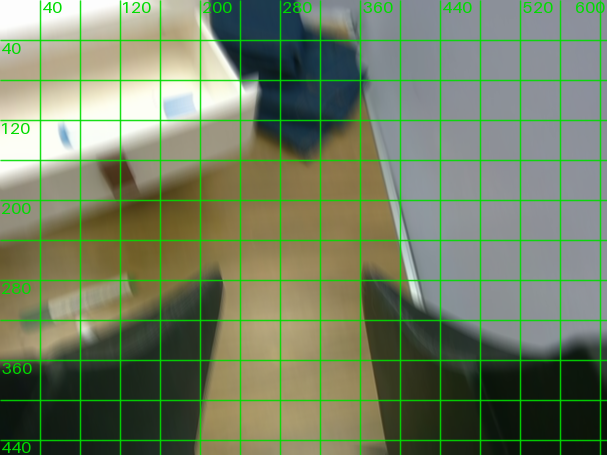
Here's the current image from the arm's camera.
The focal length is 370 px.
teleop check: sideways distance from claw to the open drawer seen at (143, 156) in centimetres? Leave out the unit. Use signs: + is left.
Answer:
12.3
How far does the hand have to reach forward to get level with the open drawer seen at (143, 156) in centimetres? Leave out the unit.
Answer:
15.6
